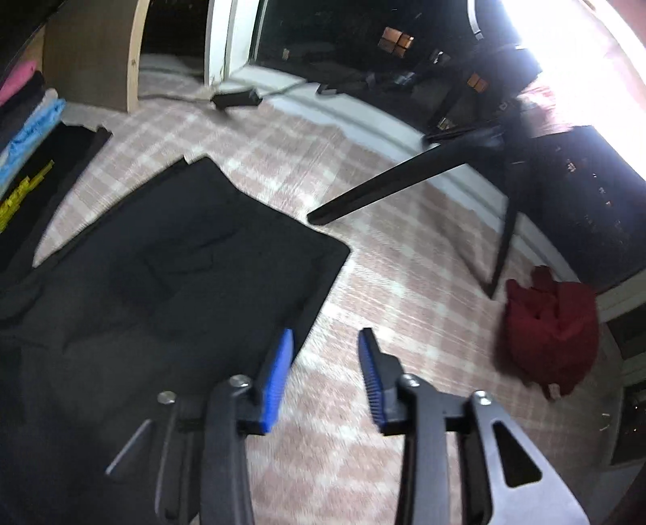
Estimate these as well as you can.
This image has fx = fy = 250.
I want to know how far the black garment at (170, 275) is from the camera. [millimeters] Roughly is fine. 138
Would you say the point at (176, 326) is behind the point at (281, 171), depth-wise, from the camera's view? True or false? false
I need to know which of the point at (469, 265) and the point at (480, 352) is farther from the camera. point at (469, 265)
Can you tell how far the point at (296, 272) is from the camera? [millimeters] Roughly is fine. 161
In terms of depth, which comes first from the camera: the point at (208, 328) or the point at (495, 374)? point at (208, 328)
